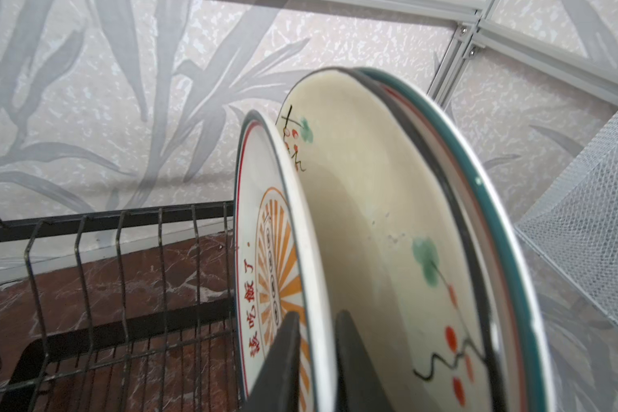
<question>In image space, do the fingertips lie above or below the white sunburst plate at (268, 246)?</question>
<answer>below</answer>
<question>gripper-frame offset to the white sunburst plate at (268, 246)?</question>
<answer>left: 3.1 cm, down: 3.0 cm, forward: 7.2 cm</answer>
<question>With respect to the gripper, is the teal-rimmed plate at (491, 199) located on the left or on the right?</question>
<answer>right</answer>
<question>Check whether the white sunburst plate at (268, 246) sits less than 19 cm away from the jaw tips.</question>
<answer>yes</answer>
